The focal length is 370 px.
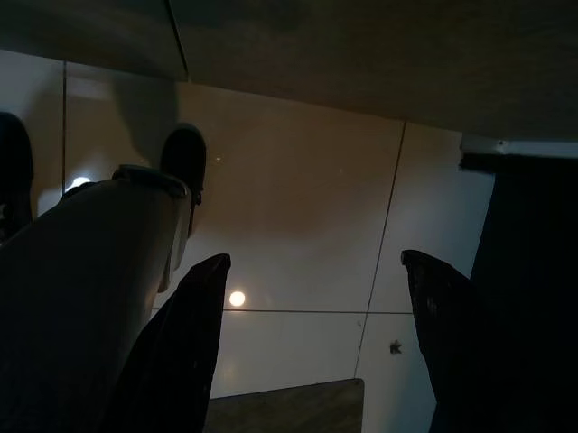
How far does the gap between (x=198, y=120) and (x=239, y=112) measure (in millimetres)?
65

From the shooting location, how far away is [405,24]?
214mm

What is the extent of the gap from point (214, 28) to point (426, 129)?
1.649 ft

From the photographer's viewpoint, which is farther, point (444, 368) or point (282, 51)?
point (282, 51)

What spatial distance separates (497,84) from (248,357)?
1.957 feet

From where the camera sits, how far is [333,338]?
721mm

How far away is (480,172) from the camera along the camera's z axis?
71.3cm

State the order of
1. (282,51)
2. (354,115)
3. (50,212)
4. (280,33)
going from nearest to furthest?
1. (50,212)
2. (280,33)
3. (282,51)
4. (354,115)

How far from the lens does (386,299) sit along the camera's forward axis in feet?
2.40

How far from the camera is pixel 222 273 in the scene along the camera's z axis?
107 mm

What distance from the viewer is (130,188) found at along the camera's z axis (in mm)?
230

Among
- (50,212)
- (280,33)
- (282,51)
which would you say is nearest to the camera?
(50,212)

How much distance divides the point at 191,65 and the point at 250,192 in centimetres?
25.2

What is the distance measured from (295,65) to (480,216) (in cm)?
56.9

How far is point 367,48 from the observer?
0.27m

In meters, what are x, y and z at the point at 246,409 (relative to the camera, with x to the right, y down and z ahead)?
(-0.084, 0.387, 0.702)

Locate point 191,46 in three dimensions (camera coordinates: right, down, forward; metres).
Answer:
(-0.085, -0.144, 0.318)

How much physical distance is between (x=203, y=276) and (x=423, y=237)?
26.90 inches

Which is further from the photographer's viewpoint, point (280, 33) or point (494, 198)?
point (494, 198)

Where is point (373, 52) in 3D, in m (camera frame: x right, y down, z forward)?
(0.063, -0.118, 0.272)

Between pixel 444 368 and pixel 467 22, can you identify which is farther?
pixel 467 22

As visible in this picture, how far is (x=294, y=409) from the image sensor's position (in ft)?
2.39

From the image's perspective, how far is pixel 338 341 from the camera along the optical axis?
0.72 m
